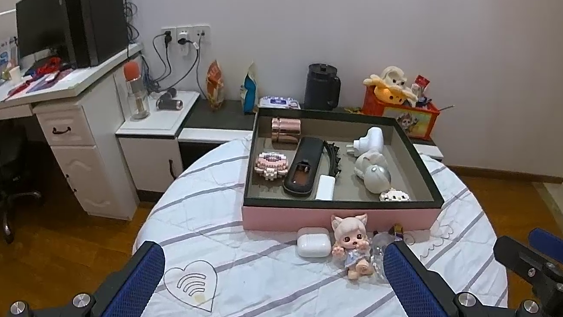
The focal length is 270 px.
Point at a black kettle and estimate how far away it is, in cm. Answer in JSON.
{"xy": [322, 92], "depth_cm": 112.4}
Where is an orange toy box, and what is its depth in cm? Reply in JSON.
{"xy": [418, 121], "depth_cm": 107.4}
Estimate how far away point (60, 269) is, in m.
0.917
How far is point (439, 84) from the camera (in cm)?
117.8
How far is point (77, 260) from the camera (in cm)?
97.7
